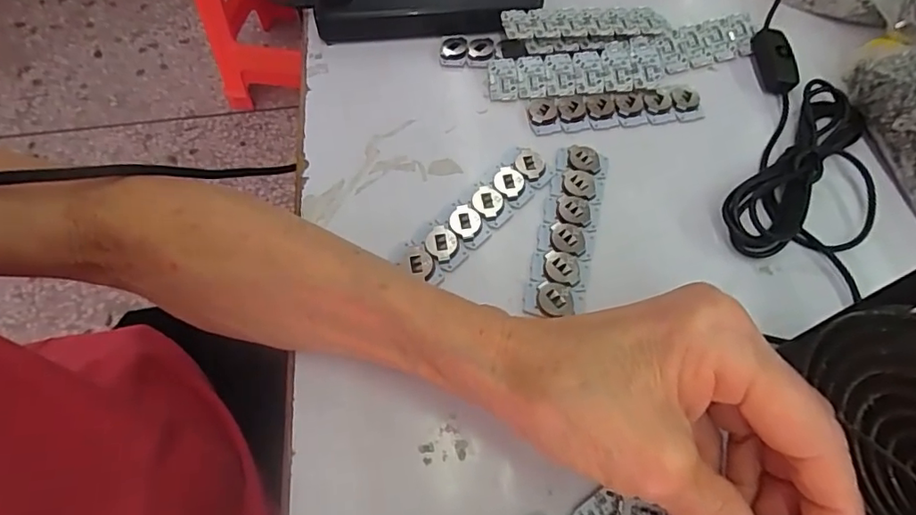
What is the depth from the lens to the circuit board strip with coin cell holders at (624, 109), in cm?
33.1
